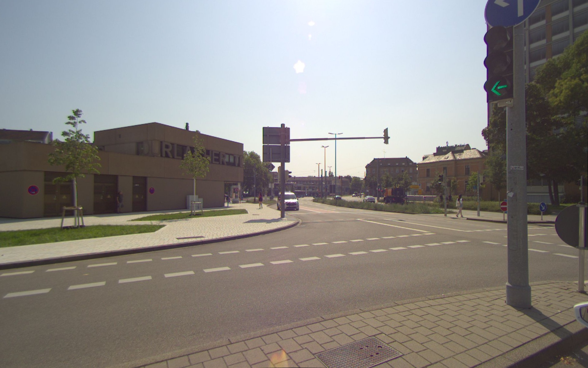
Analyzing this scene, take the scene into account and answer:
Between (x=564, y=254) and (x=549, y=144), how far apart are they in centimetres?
3287

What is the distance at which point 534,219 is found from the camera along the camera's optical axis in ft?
58.5

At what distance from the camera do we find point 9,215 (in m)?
19.3

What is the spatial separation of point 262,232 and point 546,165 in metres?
38.0

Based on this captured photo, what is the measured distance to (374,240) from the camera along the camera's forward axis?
9040mm

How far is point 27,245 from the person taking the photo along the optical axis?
28.9 ft

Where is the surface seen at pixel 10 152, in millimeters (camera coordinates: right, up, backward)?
(-17869, 2005, -18874)

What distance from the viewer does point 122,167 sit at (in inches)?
944

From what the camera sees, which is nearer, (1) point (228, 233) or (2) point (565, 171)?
(1) point (228, 233)

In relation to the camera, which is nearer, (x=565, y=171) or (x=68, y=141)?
(x=68, y=141)

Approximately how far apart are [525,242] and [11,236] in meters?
17.6

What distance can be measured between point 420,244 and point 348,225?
4.96 m

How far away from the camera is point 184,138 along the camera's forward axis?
29.8 metres

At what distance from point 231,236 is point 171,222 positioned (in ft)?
21.7

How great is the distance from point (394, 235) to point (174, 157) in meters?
24.0

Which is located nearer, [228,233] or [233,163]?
[228,233]

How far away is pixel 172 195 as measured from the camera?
28340 millimetres

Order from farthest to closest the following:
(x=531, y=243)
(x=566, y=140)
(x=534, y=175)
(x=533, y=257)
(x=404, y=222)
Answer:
(x=534, y=175), (x=566, y=140), (x=404, y=222), (x=531, y=243), (x=533, y=257)

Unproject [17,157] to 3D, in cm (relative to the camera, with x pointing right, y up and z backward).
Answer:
(-1700, 170, -1838)

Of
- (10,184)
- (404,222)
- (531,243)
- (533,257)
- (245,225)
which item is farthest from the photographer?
(10,184)

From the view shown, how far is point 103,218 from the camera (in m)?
18.3

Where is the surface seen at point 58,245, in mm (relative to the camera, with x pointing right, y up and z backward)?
(-6656, -1595, -8443)

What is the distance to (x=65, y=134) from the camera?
14187 mm
